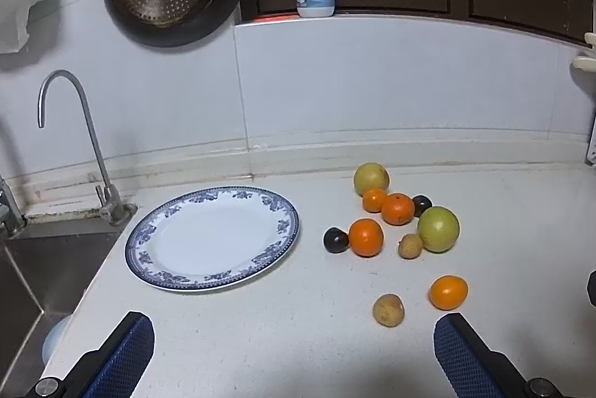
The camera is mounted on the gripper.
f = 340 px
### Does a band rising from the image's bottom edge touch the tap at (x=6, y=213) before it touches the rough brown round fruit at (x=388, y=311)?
No.

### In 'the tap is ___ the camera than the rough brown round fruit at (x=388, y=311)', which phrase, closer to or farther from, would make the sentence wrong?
Closer to.

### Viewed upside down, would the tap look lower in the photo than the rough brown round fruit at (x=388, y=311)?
Yes.

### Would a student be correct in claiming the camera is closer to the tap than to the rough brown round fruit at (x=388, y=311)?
No.

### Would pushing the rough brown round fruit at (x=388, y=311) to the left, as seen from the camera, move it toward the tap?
Yes.

